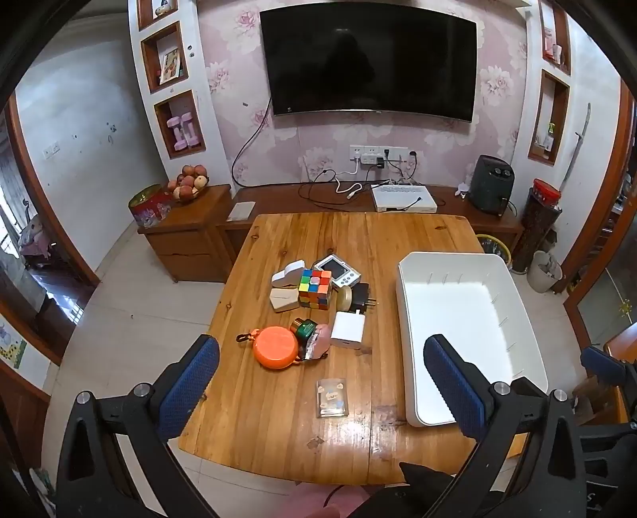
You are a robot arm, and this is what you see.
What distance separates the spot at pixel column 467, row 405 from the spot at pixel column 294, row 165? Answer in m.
Approximately 1.47 metres
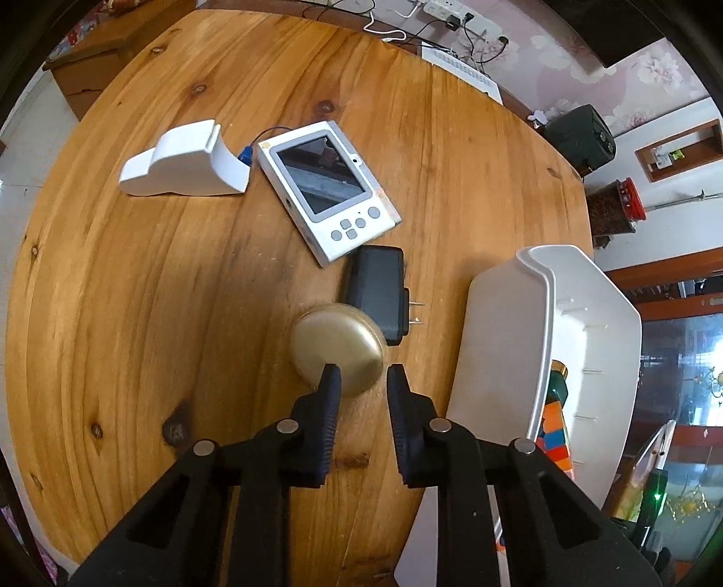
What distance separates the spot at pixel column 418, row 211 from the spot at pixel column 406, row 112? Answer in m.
Approximately 0.11 metres
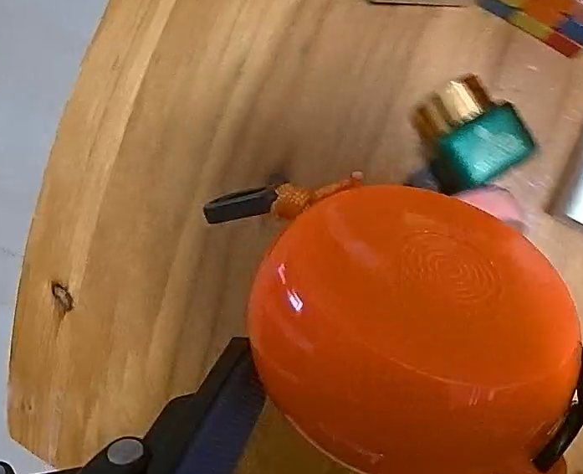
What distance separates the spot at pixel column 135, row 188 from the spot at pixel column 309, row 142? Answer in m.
Approximately 0.09 metres
